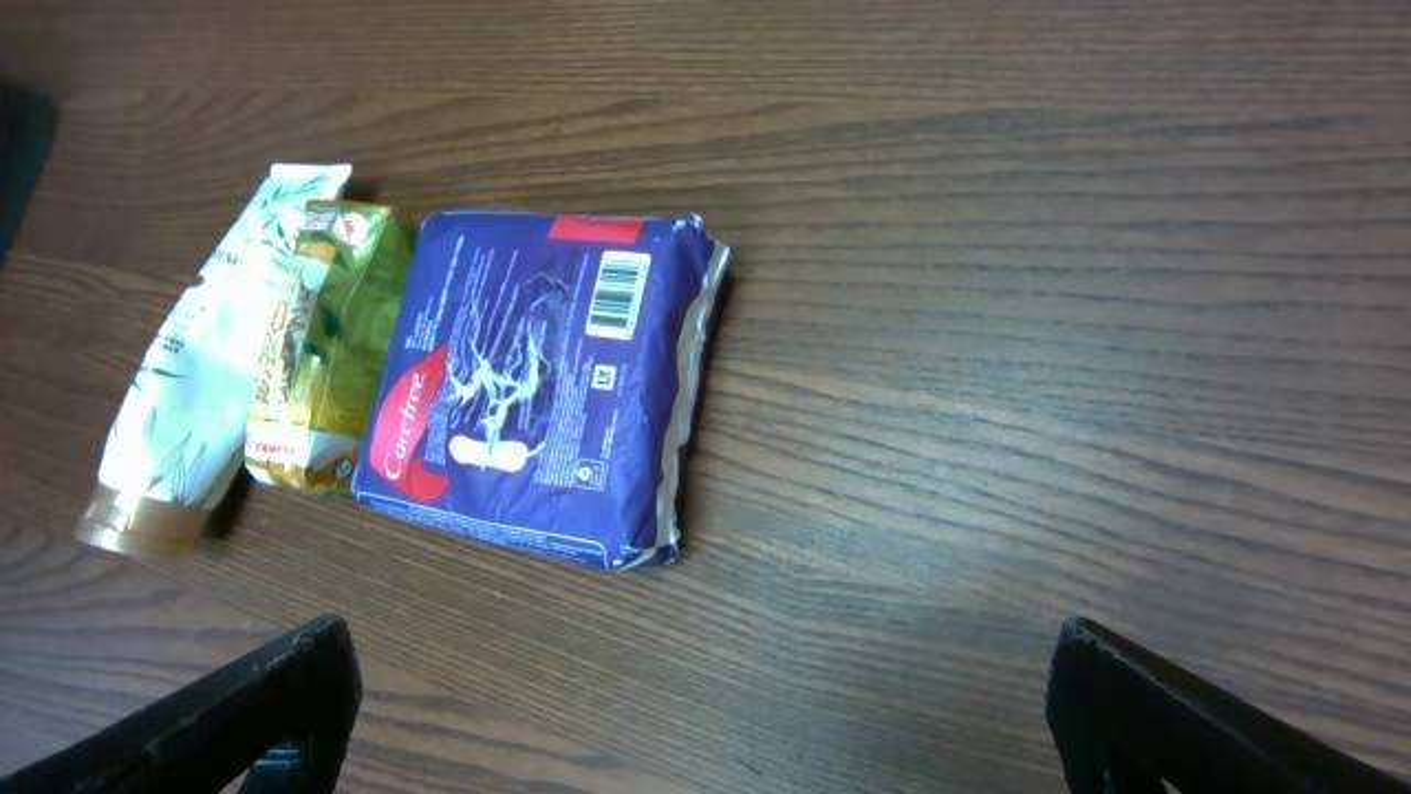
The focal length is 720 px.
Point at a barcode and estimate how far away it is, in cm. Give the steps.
Position in the image: (625, 265)
Edges: (608, 337), (626, 253)
Span in the image = sqrt((626 - 608)**2 + (337 - 253)**2) = 86 px
Physical span ~ 3.2 cm
Distance from the camera = focal length * physical span / span in the image = 720 * 3.2 / 86 = 26.8 cm
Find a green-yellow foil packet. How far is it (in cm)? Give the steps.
Position in the image: (345, 267)
Edges: (295, 487), (358, 205)
Span in the image = sqrt((358 - 295)**2 + (487 - 205)**2) = 289 px
Physical span ~ 12.7 cm
Distance from the camera = focal length * physical span / span in the image = 720 * 12.7 / 289 = 31.6 cm
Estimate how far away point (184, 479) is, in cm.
30.0
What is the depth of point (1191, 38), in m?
0.268
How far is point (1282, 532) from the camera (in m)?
0.227
